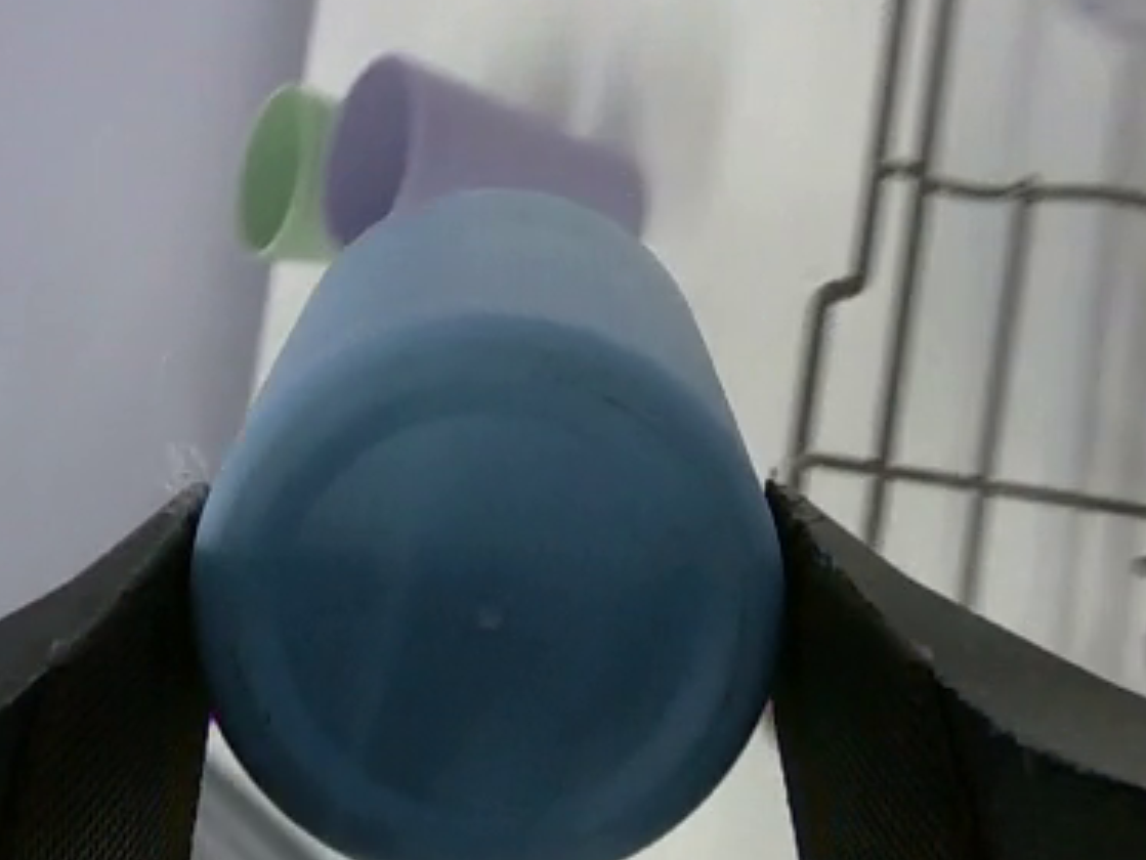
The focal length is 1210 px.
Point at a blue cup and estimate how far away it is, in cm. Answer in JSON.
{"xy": [493, 560], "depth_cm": 11.4}
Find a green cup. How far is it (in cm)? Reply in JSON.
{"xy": [302, 121], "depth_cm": 61.4}
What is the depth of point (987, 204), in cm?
39.4
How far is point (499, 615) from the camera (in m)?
0.115
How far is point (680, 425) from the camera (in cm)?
11.2
